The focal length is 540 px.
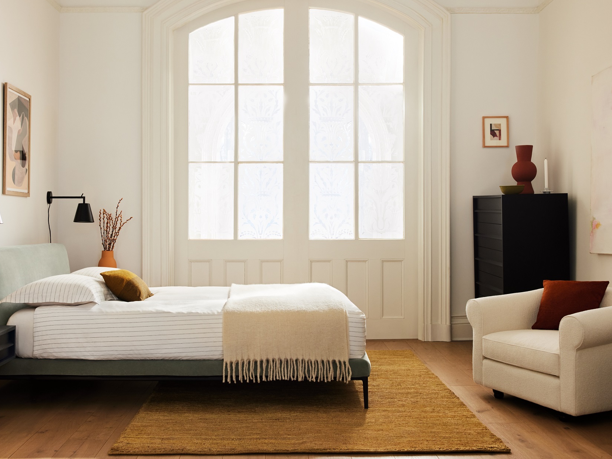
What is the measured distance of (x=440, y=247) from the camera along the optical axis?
4.66 metres

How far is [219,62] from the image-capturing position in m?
4.65

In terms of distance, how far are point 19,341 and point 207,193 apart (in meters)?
2.10

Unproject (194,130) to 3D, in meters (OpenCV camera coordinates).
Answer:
(-0.97, -0.87, 4.64)

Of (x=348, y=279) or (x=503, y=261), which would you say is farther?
(x=348, y=279)

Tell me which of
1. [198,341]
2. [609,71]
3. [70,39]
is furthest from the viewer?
[70,39]

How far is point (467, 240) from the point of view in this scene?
470 cm

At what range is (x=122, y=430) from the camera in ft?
8.78

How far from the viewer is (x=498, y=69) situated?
4664 millimetres

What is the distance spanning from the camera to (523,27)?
466 cm

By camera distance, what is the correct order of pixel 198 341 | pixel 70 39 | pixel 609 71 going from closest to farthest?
pixel 198 341, pixel 609 71, pixel 70 39

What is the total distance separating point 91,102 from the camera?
14.7ft

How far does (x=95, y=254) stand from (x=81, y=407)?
179cm

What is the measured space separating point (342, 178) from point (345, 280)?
2.92ft

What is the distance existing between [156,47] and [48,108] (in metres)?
1.02

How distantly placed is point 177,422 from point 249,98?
113 inches

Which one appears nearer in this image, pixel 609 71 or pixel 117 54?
pixel 609 71

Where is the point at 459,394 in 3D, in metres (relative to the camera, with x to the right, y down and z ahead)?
(0.91, 0.98, 3.25)

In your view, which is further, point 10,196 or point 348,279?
point 348,279

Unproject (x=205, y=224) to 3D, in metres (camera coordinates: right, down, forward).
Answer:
(-0.87, -0.05, 4.65)

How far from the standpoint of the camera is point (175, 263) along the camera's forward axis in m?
4.63

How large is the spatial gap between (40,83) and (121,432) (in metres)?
2.87

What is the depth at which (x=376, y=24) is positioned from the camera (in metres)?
4.71
